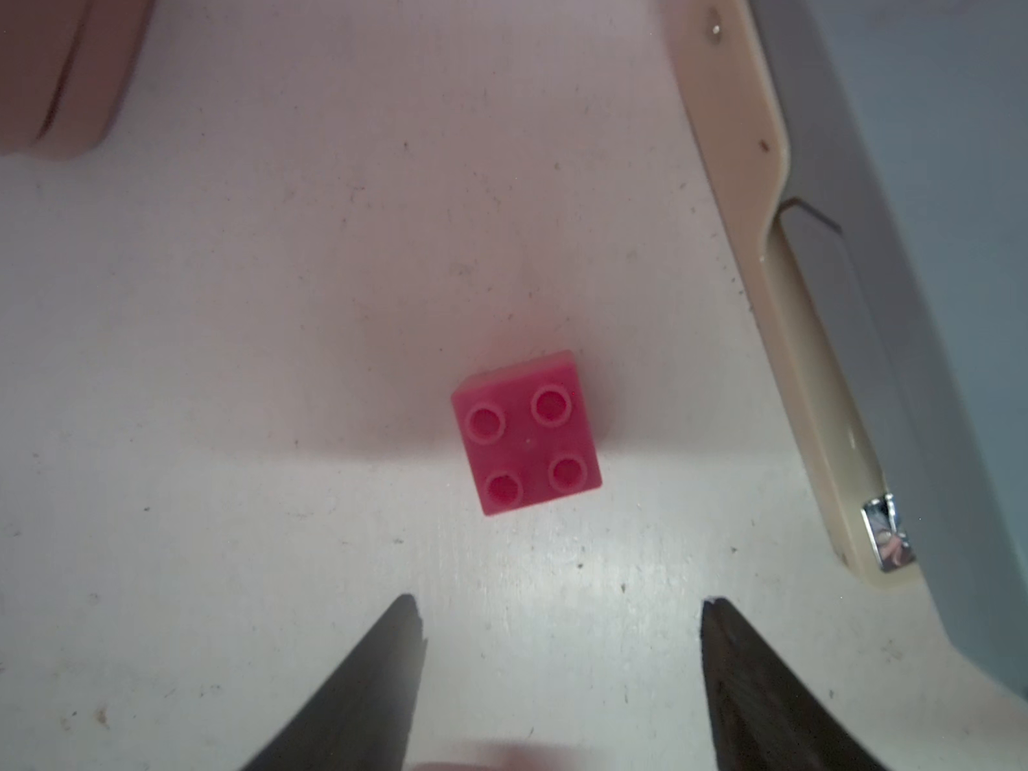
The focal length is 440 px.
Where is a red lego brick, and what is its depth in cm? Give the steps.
Position in the image: (521, 413)
Edges: (465, 450), (587, 417)
Apparent span = √((587 - 465)² + (450 - 417)²) = 126 px
Physical span ≈ 3.2 cm
Depth = focal length × physical span / apparent span = 440 × 3.2 / 126 = 11.2 cm
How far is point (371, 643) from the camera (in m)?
0.079
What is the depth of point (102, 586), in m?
0.133
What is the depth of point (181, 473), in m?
0.128
